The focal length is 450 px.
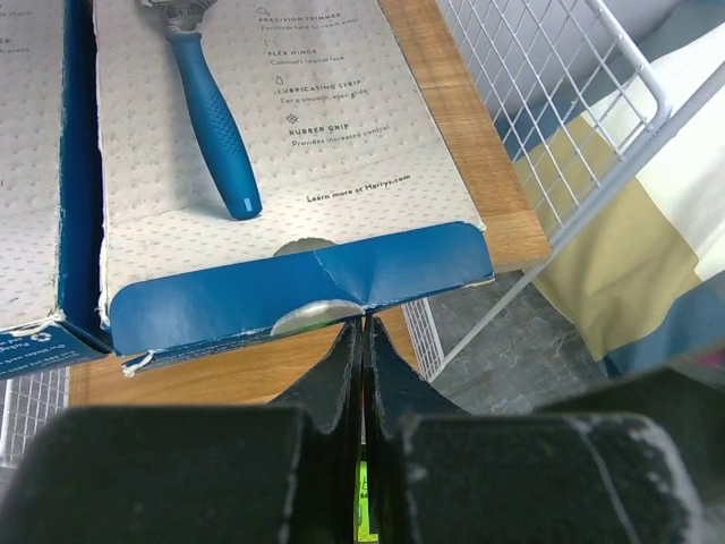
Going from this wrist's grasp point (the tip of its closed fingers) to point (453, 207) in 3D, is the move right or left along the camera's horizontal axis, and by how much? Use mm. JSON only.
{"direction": "right", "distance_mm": 29}

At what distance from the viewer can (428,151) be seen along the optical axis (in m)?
0.154

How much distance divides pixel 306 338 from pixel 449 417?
0.373m

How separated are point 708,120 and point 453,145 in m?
0.281

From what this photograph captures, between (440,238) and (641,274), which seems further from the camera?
(641,274)

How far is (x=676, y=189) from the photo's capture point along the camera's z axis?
343mm

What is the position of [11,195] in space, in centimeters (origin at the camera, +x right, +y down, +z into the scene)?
(-10.6, -2.3, 13.1)

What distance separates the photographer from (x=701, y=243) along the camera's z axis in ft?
1.078

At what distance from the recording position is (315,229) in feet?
0.449

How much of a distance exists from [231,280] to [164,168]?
0.048 m

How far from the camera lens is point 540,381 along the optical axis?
0.417 meters

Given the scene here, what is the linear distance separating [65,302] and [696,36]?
1.621ft

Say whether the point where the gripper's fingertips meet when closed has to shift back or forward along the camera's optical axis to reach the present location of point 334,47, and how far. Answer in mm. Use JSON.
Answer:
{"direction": "forward", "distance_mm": 25}

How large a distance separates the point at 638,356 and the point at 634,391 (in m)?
0.272

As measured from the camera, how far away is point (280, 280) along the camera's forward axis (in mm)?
126

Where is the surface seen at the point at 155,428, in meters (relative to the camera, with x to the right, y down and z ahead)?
(-0.016, 0.012, 0.033)

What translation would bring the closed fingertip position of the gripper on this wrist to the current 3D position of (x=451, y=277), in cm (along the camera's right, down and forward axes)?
(2.6, -1.8, -1.6)

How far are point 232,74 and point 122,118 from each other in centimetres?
4.1

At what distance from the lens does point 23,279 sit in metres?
0.120

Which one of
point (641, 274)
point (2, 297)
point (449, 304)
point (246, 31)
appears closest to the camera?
point (2, 297)

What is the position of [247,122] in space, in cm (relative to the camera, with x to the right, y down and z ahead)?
(-4.2, -5.2, 15.3)

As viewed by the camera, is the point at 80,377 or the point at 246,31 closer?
the point at 246,31

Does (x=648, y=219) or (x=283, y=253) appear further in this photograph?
(x=648, y=219)

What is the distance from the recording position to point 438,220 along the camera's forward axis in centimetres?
14.0

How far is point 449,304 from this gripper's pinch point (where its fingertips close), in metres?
0.305

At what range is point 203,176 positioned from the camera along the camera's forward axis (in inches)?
5.60

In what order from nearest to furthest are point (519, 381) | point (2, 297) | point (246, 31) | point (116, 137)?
point (2, 297) < point (116, 137) < point (246, 31) < point (519, 381)
